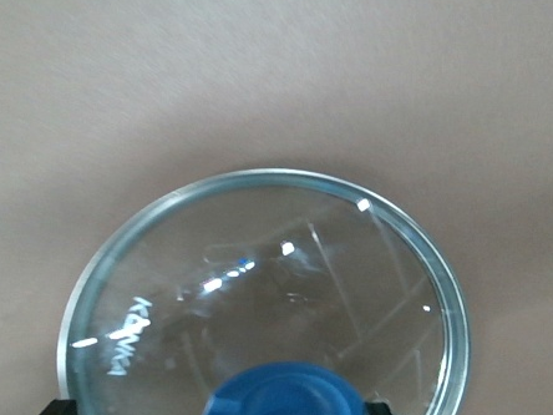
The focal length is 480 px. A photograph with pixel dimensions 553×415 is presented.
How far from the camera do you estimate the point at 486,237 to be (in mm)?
204

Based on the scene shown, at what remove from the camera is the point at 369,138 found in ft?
0.628

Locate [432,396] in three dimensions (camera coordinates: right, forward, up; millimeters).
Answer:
(70, 215, -85)

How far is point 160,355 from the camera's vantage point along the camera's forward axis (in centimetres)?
20.0

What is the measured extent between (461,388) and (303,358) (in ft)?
0.235

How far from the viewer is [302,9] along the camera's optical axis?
0.589 ft

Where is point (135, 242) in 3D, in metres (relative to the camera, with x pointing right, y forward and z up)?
(-0.056, 0.189, -0.014)

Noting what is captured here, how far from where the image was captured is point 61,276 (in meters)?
0.190

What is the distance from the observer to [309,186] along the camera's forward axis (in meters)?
0.191

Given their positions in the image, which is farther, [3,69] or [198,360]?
[198,360]

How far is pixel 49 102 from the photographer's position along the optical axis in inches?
6.96

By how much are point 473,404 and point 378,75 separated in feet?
0.501

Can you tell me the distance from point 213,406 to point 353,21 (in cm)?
14.6

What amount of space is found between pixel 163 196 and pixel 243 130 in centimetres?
4.0

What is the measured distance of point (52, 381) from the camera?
0.199 m

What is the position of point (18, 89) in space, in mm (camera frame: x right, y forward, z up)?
(-95, 175, 44)

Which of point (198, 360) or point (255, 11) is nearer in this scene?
point (255, 11)

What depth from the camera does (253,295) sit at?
19.9 centimetres

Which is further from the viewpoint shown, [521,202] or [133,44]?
[521,202]

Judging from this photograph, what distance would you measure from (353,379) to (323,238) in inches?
2.61

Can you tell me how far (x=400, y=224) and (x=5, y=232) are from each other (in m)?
0.158
